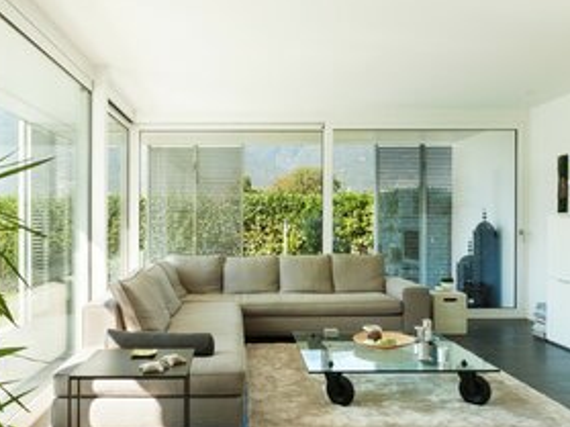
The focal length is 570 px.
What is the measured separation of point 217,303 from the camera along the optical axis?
5901 millimetres

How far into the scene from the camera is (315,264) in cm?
681

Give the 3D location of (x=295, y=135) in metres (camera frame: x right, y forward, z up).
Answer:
(0.12, 7.69, 1.04)

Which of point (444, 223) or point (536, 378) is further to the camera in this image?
point (444, 223)

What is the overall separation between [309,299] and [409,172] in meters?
2.53

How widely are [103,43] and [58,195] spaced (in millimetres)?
1289

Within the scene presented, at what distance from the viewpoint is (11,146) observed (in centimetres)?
372

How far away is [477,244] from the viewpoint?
7.61 metres

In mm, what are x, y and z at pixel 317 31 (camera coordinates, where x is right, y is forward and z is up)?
(236, 4342, 1363)

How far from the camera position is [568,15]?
4060 millimetres

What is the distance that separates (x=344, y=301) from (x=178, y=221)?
2.71 metres

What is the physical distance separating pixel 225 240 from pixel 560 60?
14.6 ft

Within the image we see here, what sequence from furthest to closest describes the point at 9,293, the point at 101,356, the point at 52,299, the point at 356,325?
the point at 356,325
the point at 52,299
the point at 9,293
the point at 101,356

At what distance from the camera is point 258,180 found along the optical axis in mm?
7681

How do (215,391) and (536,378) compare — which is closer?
(215,391)

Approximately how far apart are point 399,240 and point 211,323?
3641 mm

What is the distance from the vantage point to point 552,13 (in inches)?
158

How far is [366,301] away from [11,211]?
3.78 metres

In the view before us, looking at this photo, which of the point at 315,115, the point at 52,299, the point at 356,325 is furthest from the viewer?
the point at 315,115

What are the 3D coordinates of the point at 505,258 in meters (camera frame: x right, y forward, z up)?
(2.88, 7.58, -0.60)

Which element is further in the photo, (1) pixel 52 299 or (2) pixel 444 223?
(2) pixel 444 223

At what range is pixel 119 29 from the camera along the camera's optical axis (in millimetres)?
4280

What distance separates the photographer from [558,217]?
19.6 ft
